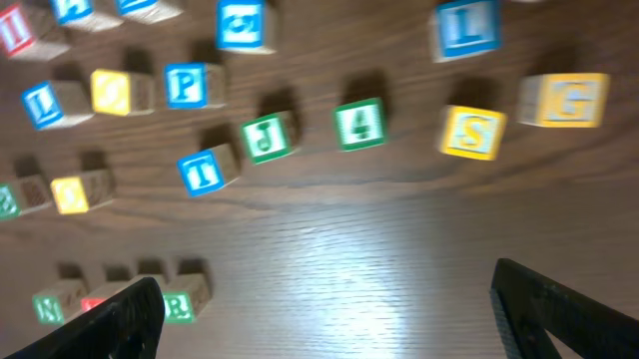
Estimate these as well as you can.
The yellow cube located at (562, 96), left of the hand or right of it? right
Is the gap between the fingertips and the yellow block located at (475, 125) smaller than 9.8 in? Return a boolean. true
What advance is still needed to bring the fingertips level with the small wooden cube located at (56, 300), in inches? 6.1 in
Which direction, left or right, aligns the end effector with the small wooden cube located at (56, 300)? left
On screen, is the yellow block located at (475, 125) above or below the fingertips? above
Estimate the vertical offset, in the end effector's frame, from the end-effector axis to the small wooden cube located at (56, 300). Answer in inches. down by 6.4 in
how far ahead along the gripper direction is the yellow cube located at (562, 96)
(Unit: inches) 4.6 in
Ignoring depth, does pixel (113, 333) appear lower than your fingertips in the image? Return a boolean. true
